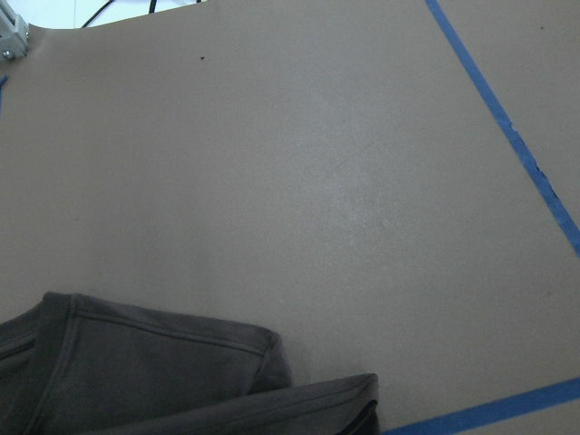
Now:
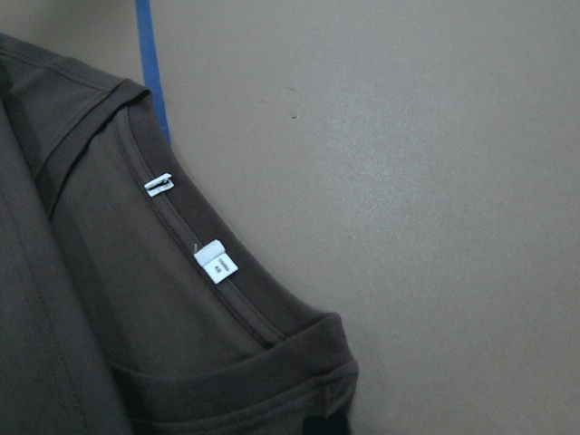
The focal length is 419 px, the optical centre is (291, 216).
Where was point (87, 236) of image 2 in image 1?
out of view
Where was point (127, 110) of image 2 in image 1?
out of view
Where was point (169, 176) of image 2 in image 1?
out of view
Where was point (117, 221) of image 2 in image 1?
out of view
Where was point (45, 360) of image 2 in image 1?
out of view
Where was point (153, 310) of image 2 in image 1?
out of view
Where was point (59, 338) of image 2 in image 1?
out of view
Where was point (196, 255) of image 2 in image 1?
out of view
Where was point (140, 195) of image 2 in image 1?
out of view
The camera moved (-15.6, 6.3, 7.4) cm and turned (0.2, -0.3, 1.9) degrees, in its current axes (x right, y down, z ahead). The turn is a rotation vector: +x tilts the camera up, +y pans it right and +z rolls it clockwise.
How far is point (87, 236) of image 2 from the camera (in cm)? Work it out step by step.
In image 1: out of view, so can't triangulate
Depth ≈ 20.9 cm
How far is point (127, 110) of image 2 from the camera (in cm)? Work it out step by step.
In image 1: out of view, so can't triangulate
Depth ≈ 24.5 cm
